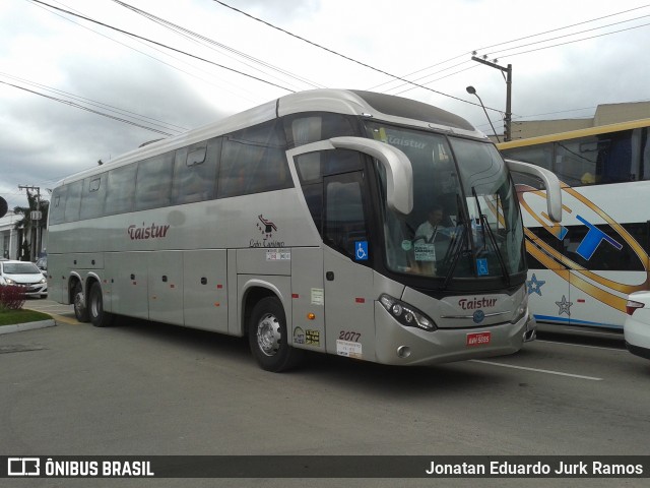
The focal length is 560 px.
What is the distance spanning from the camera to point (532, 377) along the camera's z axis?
25.6 feet

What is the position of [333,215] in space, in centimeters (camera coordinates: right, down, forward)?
(11, -36, 706)

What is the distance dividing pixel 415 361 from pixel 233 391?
7.80 feet

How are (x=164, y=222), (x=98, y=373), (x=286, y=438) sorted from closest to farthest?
1. (x=286, y=438)
2. (x=98, y=373)
3. (x=164, y=222)

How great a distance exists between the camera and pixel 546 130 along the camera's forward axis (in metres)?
45.8

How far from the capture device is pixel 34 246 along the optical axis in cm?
7081

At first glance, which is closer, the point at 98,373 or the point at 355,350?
the point at 355,350

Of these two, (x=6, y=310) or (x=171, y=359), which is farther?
(x=6, y=310)

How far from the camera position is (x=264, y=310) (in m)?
8.27

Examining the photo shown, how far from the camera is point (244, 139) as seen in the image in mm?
8789

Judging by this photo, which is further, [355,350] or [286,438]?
[355,350]

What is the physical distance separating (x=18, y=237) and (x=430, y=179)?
267 feet

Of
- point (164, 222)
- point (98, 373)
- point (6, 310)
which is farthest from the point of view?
point (6, 310)

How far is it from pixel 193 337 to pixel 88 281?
3.97 meters

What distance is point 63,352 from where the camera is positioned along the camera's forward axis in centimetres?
1049

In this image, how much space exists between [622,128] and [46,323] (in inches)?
541

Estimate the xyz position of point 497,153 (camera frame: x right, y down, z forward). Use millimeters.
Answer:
(2438, -1287, 7973)

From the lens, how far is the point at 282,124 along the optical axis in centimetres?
798

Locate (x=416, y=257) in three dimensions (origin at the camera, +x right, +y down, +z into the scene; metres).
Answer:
(1.06, 0.16, 6.46)

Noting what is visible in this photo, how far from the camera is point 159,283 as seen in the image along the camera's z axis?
11070 mm

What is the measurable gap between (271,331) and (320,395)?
5.22 feet

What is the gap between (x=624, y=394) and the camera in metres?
6.81

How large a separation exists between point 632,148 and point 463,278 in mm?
5570
